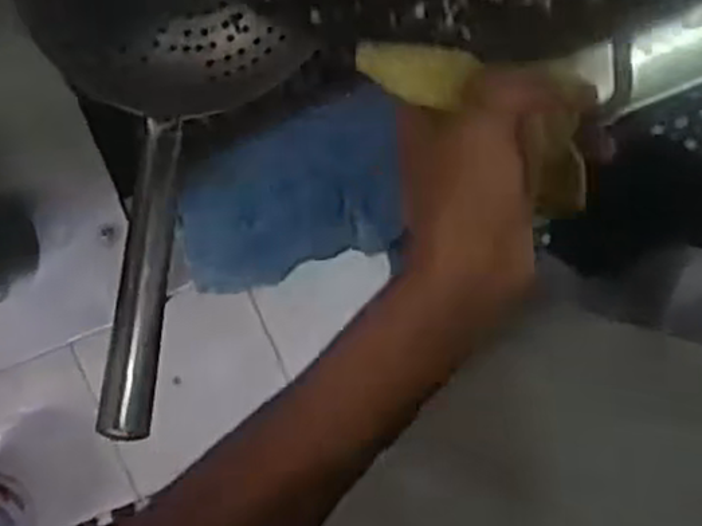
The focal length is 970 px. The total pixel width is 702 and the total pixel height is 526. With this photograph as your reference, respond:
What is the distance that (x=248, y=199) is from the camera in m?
0.68

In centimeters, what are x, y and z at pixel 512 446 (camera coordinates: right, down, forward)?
(5.3, 6.0, 34.3)

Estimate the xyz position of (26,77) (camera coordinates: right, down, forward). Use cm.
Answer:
(-27.0, -15.3, 76.8)

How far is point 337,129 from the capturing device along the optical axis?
2.193ft

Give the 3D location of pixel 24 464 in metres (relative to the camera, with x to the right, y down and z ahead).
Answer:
(-0.568, 0.348, 1.688)

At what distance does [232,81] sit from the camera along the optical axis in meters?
0.67

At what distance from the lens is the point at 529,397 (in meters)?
0.38

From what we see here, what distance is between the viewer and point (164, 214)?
2.138ft

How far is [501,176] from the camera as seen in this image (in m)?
0.46

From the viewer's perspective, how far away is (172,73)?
677 mm

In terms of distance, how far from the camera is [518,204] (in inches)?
18.19

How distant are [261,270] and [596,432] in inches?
14.88

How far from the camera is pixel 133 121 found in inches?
25.77

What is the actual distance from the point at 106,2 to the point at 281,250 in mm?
224
